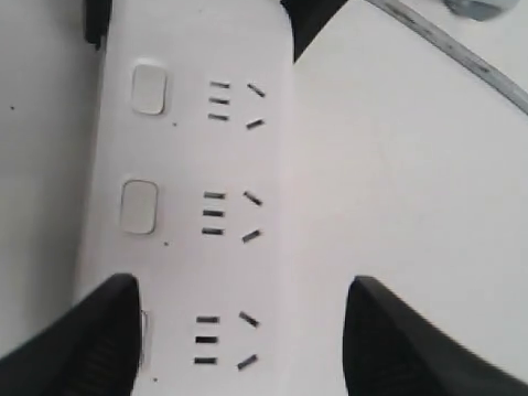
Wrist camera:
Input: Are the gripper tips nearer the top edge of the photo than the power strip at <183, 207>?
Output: No.
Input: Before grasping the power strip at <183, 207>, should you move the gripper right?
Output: No
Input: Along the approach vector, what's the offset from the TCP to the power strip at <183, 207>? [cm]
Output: Still 6.9 centimetres.
